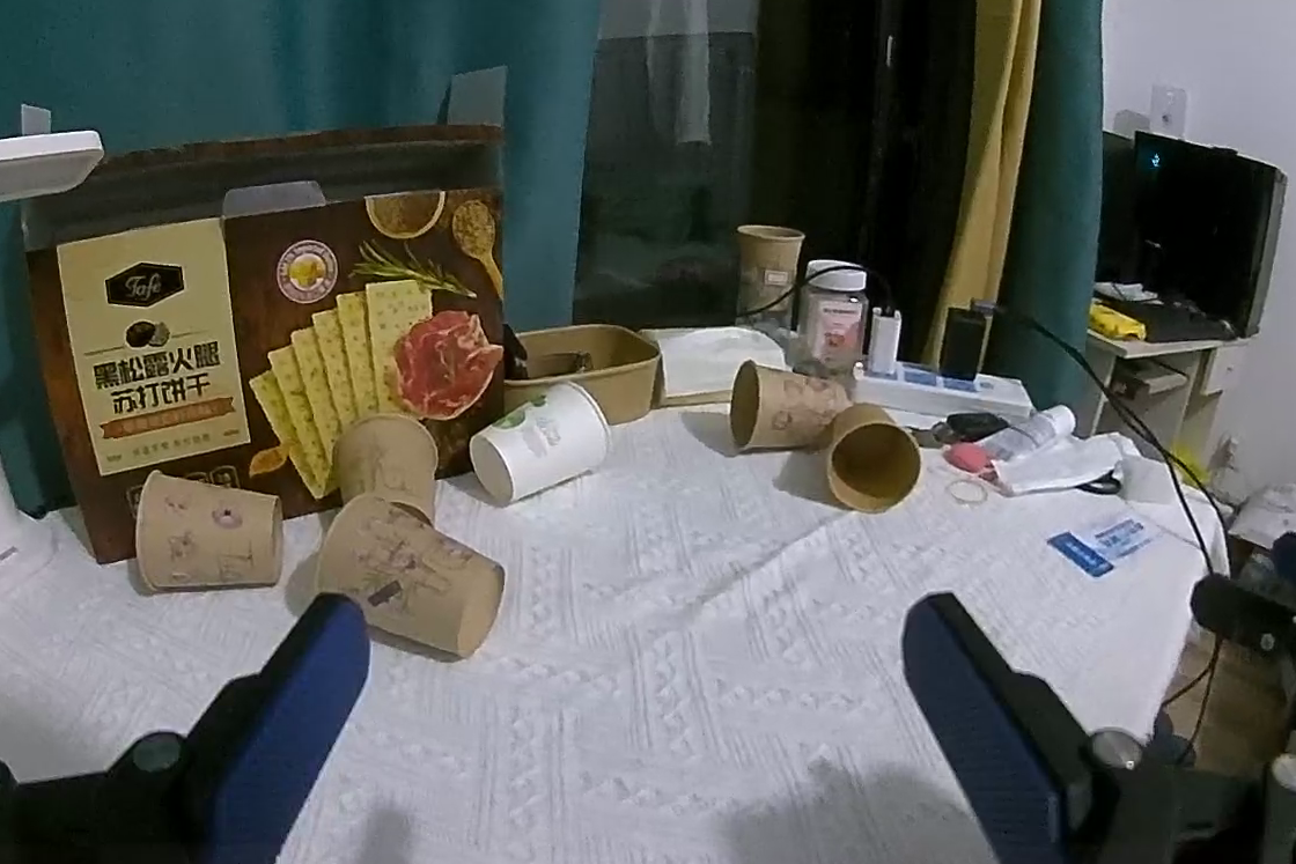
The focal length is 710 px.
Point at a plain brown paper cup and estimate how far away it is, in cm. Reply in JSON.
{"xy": [875, 462], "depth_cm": 52.4}
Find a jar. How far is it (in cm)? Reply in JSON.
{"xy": [830, 285], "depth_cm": 73.7}
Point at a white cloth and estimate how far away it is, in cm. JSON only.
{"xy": [656, 854], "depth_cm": 25.5}
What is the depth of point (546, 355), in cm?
68.4
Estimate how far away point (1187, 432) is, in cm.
145.2
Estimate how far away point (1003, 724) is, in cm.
7.5
